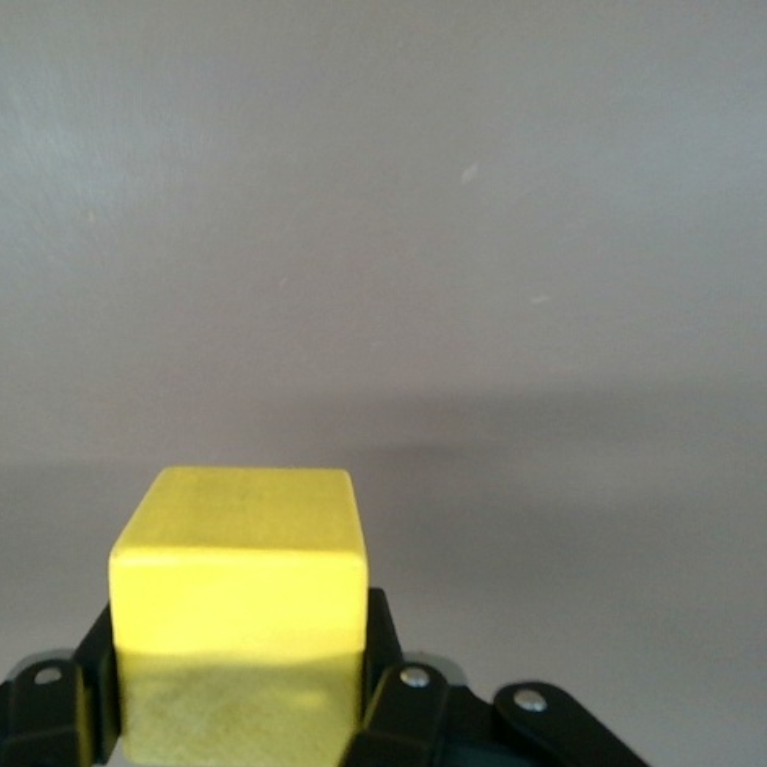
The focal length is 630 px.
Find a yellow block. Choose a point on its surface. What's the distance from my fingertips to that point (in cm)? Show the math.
Where the fingertips would meet: pixel (254, 622), depth ≈ 16.4 cm
Yellow block: pixel (238, 565), depth ≈ 11.5 cm
Forward = object depth − fingertip depth = 11.5 − 16.4 = -4.9 cm
Right of the fingertips ≈ 0.0 cm
Down from the fingertips ≈ -2.8 cm
Distance = √(forward² + right² + down²) = √((-4.9)² + 0.0² + (-2.8)²) = 5.6 cm
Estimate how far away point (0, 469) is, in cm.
30.1
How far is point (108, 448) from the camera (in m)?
0.301
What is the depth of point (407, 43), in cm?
27.3
